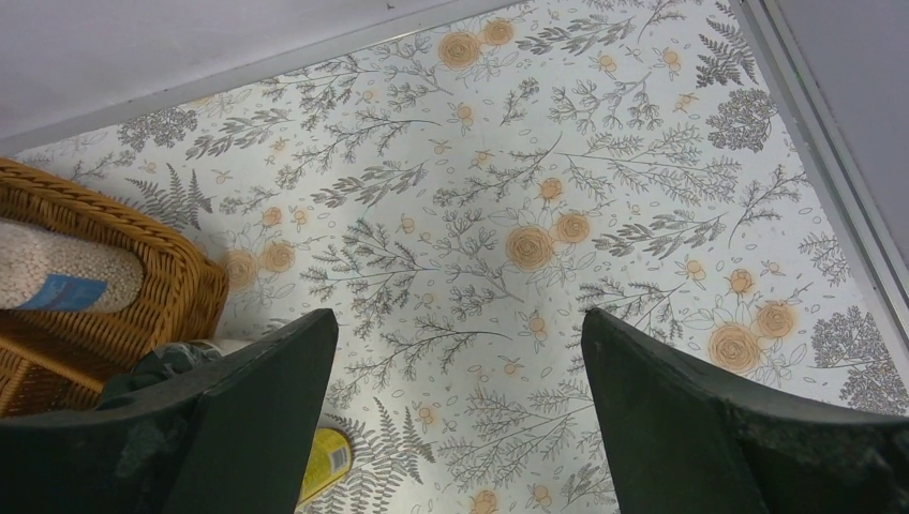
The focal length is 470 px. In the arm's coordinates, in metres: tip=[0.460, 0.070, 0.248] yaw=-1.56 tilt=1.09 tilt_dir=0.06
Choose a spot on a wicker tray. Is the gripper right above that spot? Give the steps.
Wicker tray: pixel (68, 350)
Where the gripper would land: (484, 346)
Gap right in the image ≈ -0.345 m
Gap up in the image ≈ -0.004 m
Image right, in the arm's axes = (cos(yaw), sin(yaw)) = (cos(-1.56), sin(-1.56)) = (0.011, -1.000)
Image up, in the arm's axes = (-sin(yaw), cos(yaw)) = (1.000, 0.011)
Move = gap right · image right + gap up · image up = -0.345 · (0.011, -1.000) + (-0.004) · (1.000, 0.011) = (-0.008, 0.345) m
Goal = tip + move = (0.460, 0.070) + (-0.008, 0.345) = (0.452, 0.415) m
Distance to move = √((-0.008)² + 0.345²) = 0.345 m
Lined up (within 0.02 m)? 0.345 ≥ 0.02, so no
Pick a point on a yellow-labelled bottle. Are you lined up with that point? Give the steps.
Yellow-labelled bottle: pixel (329, 463)
Where the gripper would land: (484, 346)
Gap right in the image ≈ -0.107 m
Gap up in the image ≈ -0.083 m
Image right, in the arm's axes = (cos(yaw), sin(yaw)) = (cos(-1.56), sin(-1.56)) = (0.011, -1.000)
Image up, in the arm's axes = (-sin(yaw), cos(yaw)) = (1.000, 0.011)
Move = gap right · image right + gap up · image up = -0.107 · (0.011, -1.000) + (-0.083) · (1.000, 0.011) = (-0.084, 0.106) m
Goal = tip + move = (0.460, 0.070) + (-0.084, 0.106) = (0.376, 0.176) m
Distance to move = √((-0.084)² + 0.106²) = 0.135 m
Lined up (within 0.02 m)? 0.135 ≥ 0.02, so no
